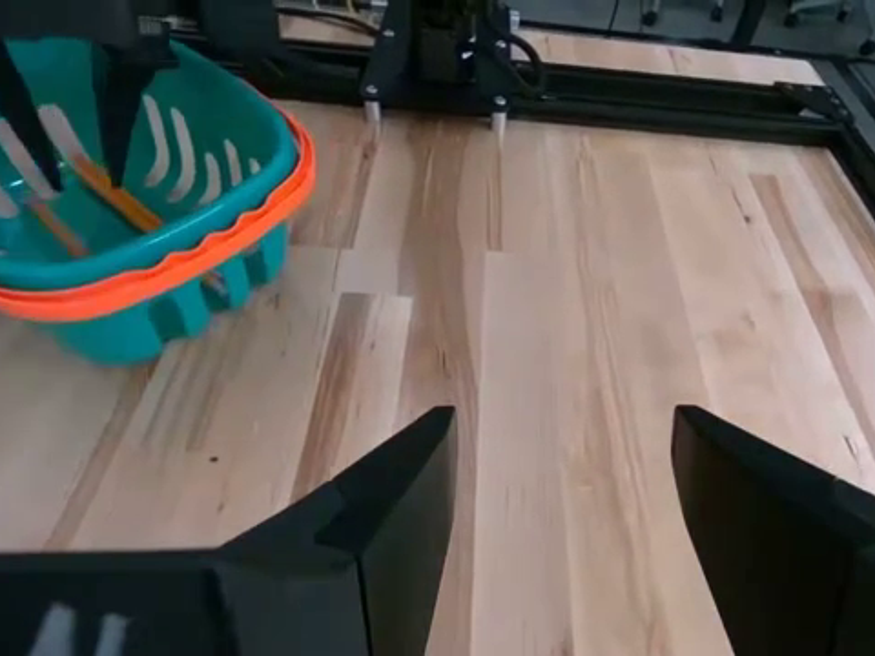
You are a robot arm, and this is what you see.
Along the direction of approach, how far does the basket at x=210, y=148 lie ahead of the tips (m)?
Around 0.276 metres forward.
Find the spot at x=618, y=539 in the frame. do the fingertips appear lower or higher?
The fingertips are higher in the frame.
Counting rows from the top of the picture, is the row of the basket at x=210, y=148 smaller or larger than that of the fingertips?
The row number is smaller for the basket at x=210, y=148.
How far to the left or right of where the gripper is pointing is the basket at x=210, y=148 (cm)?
Approximately 19.6 centimetres to the left.
